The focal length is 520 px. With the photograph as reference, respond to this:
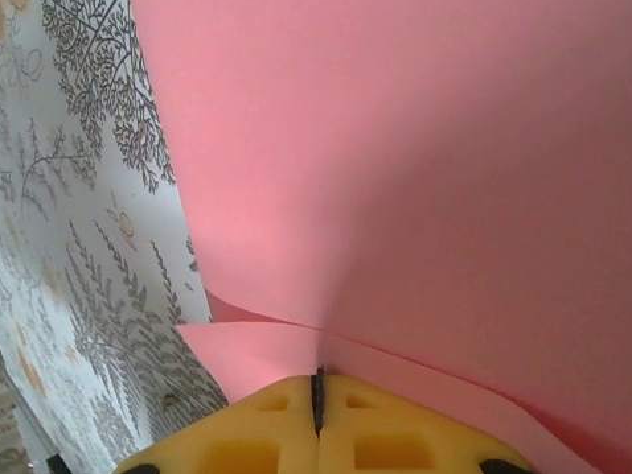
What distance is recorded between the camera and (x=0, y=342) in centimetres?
50.2

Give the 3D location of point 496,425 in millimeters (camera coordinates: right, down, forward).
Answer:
(24, 25, 70)

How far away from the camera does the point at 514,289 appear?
61 mm

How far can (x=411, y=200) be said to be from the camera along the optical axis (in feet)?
0.222

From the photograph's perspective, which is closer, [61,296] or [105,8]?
[105,8]

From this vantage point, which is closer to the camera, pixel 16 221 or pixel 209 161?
pixel 209 161

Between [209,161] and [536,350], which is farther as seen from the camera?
[209,161]

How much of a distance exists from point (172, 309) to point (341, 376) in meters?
0.068

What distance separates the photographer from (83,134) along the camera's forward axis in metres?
0.151

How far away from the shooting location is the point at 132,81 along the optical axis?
0.117 metres

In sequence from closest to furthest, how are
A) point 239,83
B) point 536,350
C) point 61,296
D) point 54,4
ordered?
point 536,350 < point 239,83 < point 54,4 < point 61,296

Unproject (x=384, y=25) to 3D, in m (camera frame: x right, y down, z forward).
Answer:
(0.008, -0.026, 0.061)

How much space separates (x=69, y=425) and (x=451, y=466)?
1.138 ft

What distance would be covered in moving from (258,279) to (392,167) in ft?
0.144

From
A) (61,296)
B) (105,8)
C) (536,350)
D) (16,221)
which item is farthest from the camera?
(16,221)

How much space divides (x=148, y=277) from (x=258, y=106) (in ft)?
0.272

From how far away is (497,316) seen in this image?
64 mm

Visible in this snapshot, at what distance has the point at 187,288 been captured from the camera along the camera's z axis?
13.1 centimetres

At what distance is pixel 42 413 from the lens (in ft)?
1.424

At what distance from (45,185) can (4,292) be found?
22.9 cm

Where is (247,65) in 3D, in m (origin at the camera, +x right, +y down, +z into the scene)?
(-0.011, -0.028, 0.082)

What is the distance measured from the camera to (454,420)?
7.4cm
